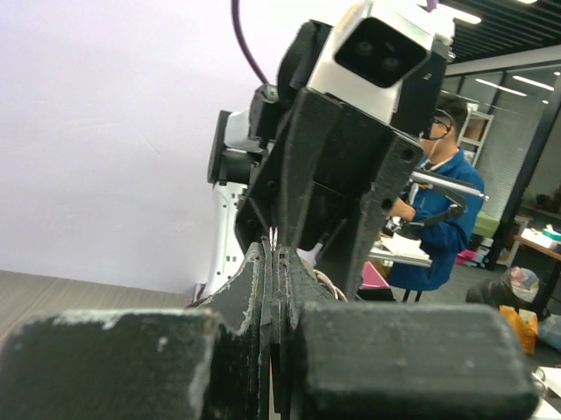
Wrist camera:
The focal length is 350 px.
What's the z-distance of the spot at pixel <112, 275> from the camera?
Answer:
31.0 inches, roughly.
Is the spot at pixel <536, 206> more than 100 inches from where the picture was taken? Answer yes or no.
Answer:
yes
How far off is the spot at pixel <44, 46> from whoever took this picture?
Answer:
Roughly 26.0 inches from the viewpoint.
